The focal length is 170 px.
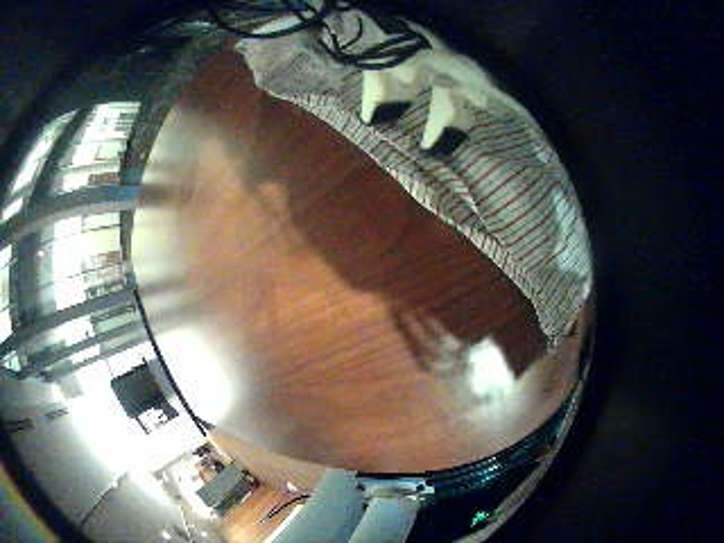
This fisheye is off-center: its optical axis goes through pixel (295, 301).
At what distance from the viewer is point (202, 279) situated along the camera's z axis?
157 mm

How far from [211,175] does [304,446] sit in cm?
27.7

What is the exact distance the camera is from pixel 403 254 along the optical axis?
2.49 inches

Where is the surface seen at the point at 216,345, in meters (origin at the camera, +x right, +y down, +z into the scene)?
(-0.088, 0.049, 0.176)

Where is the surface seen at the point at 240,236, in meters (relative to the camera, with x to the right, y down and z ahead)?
(-0.038, -0.046, 0.112)

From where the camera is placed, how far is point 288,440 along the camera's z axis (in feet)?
0.508

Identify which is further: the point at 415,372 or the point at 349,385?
the point at 349,385

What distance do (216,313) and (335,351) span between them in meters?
0.120

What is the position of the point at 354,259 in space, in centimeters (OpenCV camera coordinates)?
(2.8, -2.0, 7.6)

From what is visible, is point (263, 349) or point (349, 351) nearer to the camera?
point (349, 351)

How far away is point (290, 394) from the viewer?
12.8 centimetres

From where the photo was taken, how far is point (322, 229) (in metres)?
0.080

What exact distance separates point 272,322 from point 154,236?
0.286 metres

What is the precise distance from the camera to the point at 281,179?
84 millimetres

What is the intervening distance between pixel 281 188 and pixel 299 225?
26 mm

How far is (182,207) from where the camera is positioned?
154 millimetres

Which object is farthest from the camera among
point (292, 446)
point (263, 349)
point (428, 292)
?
point (292, 446)

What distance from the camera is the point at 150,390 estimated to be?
3.343 metres

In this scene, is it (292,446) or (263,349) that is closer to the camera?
(263,349)

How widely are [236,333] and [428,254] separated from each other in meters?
0.148

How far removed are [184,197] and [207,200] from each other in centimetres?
5.5

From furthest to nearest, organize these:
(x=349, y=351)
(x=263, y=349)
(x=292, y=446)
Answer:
1. (x=292, y=446)
2. (x=263, y=349)
3. (x=349, y=351)

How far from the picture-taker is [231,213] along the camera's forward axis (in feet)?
0.368
